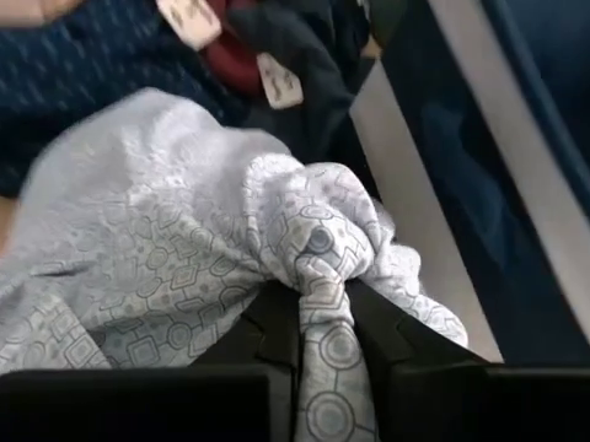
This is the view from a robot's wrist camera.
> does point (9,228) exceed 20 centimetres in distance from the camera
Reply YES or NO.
YES
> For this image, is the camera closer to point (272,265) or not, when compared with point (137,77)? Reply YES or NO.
YES
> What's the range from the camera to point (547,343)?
21.7 centimetres
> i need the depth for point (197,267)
11.4 centimetres
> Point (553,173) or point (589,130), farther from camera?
Point (589,130)
